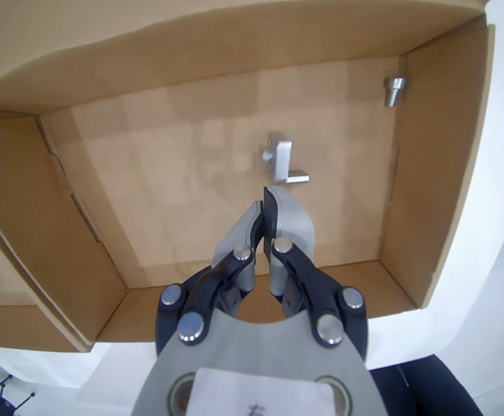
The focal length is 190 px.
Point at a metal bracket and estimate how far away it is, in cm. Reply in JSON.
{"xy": [280, 146], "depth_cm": 13.4}
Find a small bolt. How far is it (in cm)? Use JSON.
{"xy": [396, 84], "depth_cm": 14.1}
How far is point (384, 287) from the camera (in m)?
0.186
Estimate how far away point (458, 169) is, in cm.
11.6
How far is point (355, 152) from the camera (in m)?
0.168
